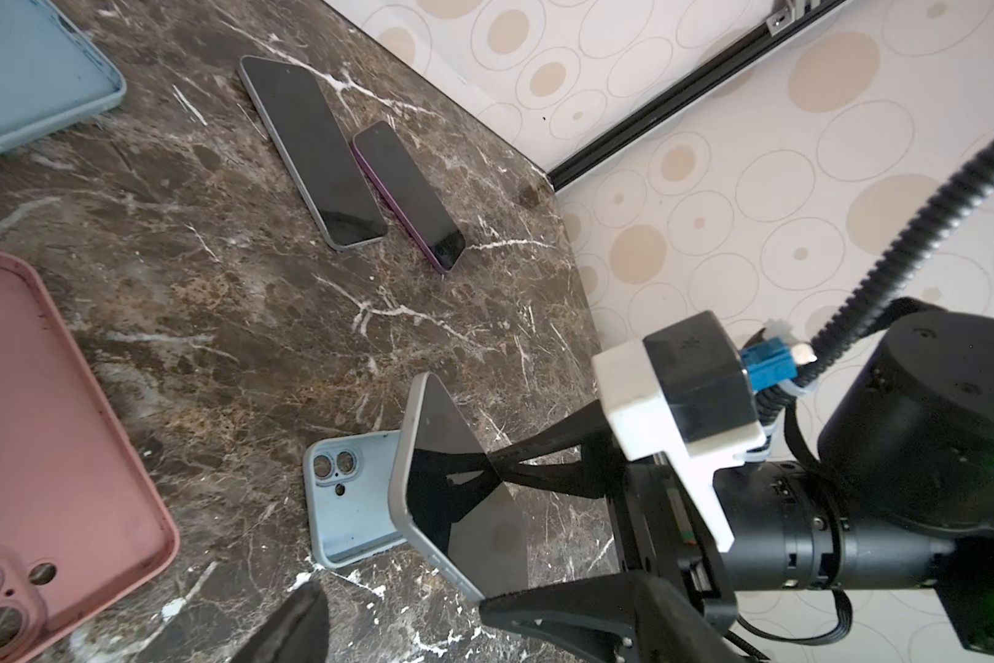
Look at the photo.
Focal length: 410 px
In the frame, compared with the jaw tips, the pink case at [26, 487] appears higher.
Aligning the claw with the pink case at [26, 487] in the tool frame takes 186 millimetres left and 29 millimetres down.
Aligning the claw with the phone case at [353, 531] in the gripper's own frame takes 82 millimetres left and 126 millimetres down.
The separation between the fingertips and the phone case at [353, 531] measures 206 millimetres.
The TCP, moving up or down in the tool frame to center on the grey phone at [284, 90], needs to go 126 millimetres up.
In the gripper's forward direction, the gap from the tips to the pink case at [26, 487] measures 73 millimetres.
